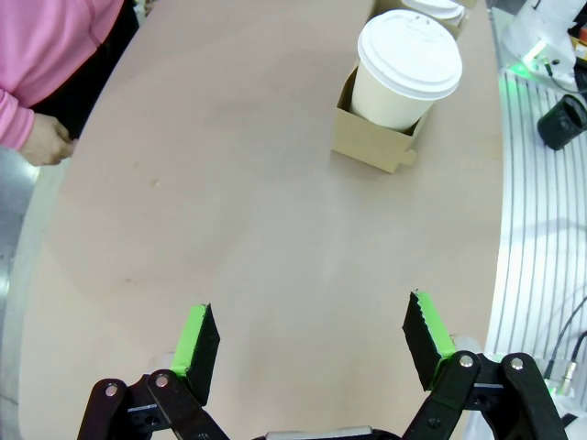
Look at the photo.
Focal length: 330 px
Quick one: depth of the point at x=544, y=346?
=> 442 millimeters
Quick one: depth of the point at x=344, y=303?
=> 355 millimeters
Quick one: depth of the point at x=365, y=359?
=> 339 millimeters
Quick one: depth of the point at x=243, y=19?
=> 467 millimeters
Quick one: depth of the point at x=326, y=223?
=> 379 millimeters
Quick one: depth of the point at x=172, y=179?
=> 404 millimeters
